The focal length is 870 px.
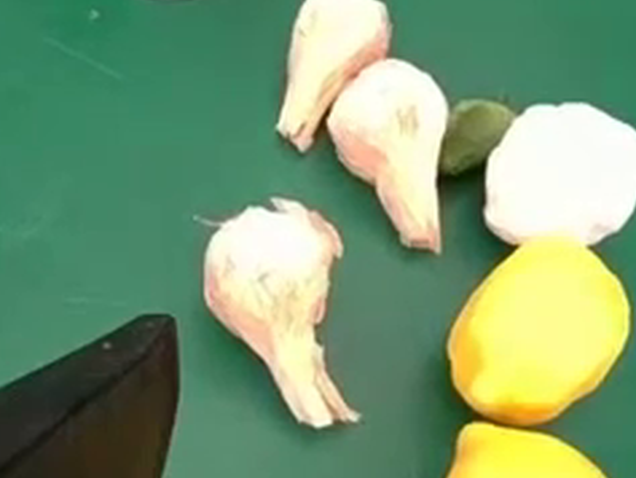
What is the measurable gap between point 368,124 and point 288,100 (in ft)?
0.120

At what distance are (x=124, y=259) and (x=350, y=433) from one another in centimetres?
9.1

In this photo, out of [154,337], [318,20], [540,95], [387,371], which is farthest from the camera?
[540,95]

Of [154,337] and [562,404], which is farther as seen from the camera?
[562,404]

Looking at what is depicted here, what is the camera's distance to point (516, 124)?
0.305 meters

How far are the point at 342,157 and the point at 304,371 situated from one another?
89 mm

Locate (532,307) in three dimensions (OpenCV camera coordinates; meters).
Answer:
(0.064, 0.020, 0.258)

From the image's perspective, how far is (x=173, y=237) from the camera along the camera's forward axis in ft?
0.959

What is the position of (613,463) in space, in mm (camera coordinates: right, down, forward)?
(98, 74, 285)

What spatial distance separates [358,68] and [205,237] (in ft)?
0.287

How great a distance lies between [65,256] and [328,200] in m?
0.093

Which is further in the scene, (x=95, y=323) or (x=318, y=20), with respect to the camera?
(x=318, y=20)

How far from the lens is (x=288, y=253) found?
0.826 ft

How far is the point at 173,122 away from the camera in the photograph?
317mm

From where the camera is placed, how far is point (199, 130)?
0.318m

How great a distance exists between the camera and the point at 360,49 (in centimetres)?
31.9

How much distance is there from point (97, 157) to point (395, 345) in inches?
4.74

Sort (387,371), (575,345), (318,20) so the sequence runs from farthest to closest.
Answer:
1. (318,20)
2. (387,371)
3. (575,345)

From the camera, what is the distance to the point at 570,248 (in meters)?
0.274

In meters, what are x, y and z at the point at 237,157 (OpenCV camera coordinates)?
(-0.029, -0.030, 0.316)

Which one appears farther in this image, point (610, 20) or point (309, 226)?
point (610, 20)

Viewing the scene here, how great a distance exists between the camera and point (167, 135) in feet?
1.030

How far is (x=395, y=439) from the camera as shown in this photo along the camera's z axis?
0.895 feet
